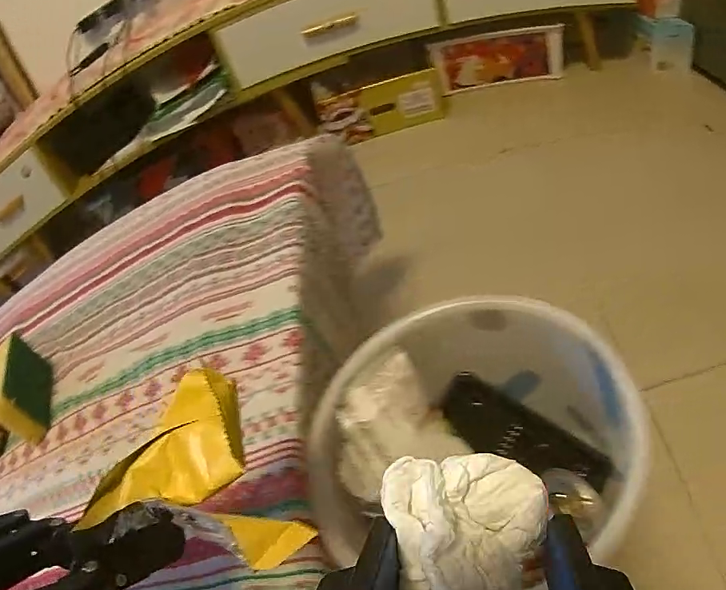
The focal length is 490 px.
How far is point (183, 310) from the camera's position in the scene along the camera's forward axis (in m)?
0.372

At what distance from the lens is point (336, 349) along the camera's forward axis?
36.3 cm

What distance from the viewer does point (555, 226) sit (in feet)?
2.476

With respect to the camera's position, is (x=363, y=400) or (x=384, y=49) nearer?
(x=363, y=400)

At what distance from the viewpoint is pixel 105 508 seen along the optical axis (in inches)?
6.48

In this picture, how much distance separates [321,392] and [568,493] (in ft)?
0.536

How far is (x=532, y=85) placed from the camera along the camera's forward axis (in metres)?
1.119

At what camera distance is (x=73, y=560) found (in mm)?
143

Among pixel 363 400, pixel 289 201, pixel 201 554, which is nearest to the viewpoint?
pixel 201 554

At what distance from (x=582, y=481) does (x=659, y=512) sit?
0.939ft

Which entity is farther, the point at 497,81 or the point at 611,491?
the point at 497,81

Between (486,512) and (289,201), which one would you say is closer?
(486,512)

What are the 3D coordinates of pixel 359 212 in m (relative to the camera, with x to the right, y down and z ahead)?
(-0.007, -0.104, 0.613)

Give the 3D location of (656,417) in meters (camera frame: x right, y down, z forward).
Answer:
(0.343, 0.135, 0.491)

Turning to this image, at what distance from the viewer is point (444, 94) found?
1.078 m

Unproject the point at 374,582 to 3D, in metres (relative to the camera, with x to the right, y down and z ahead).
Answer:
(0.000, 0.053, 0.081)

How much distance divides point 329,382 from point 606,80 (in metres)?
1.140

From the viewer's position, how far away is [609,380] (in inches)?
9.31

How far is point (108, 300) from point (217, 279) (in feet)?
0.461

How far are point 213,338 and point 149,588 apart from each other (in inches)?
6.73

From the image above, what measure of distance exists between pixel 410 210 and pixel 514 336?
622 millimetres

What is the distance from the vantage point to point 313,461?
0.263 m

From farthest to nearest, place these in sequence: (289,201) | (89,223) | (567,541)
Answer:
(89,223), (289,201), (567,541)
